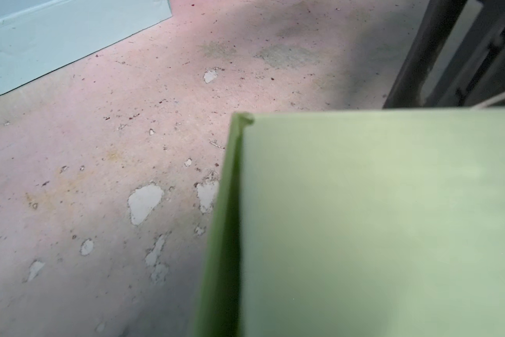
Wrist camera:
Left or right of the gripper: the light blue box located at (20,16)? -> left
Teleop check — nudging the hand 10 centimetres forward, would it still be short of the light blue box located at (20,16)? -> yep
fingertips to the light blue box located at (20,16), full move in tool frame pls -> 16.6 centimetres to the left; 8.0 centimetres up; 13.9 centimetres forward
